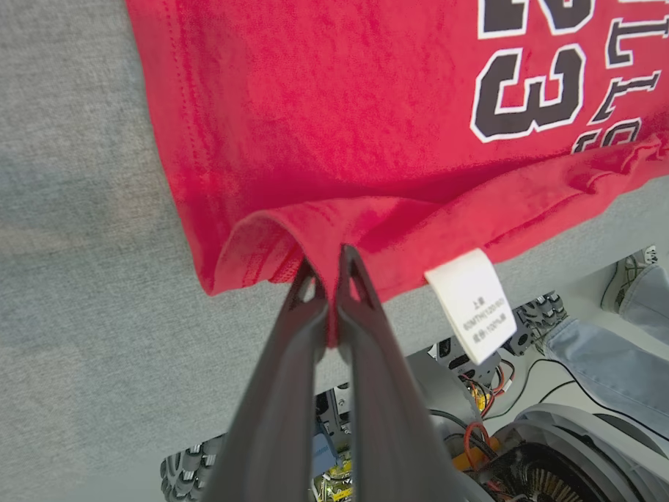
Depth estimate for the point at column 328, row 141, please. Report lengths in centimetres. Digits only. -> 15.4
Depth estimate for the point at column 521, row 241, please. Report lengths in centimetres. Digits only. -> 21.5
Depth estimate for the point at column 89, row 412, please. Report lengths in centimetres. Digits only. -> 16.8
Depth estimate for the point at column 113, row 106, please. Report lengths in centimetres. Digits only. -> 11.8
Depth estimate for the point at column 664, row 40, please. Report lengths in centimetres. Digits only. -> 21.2
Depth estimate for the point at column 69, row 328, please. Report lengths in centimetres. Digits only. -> 14.5
